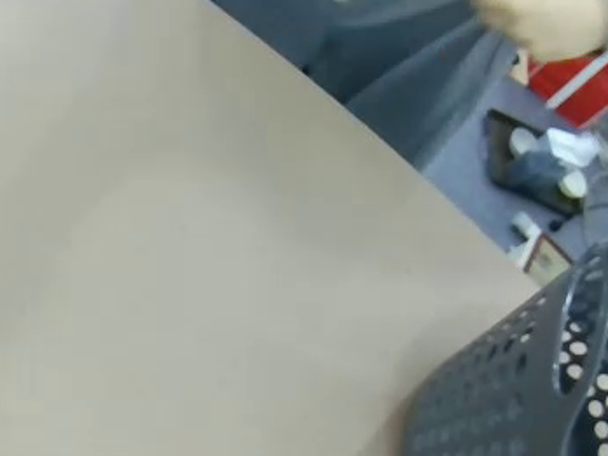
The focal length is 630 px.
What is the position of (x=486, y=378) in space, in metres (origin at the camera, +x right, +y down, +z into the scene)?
(0.113, 0.088, 0.371)

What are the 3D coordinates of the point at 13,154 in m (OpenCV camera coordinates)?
(-0.221, -0.061, 0.451)

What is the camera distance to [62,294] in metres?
0.42

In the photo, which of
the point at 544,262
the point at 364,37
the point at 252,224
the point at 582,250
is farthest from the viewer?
the point at 582,250

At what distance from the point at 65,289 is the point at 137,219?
0.255ft

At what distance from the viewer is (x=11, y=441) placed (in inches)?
14.48

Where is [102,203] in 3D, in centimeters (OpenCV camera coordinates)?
(-15.1, -2.0, 46.1)

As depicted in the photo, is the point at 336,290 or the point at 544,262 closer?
the point at 336,290

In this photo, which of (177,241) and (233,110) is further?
(233,110)

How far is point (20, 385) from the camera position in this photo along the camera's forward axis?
38.5 cm

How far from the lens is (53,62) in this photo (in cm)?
49.8

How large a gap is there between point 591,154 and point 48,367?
179.0 cm

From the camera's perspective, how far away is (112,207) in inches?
18.25

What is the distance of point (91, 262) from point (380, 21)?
1.183ft

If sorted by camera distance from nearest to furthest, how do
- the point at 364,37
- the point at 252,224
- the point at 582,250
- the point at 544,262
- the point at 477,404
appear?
the point at 477,404 → the point at 252,224 → the point at 364,37 → the point at 544,262 → the point at 582,250

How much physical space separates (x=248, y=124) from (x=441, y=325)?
0.24 meters

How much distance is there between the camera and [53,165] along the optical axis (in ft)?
1.51

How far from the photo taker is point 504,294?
572 millimetres

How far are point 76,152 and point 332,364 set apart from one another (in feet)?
0.85

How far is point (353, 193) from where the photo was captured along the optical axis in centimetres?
55.2

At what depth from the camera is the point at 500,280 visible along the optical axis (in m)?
0.58

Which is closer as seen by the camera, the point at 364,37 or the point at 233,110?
the point at 233,110

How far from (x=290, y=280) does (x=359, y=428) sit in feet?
0.41
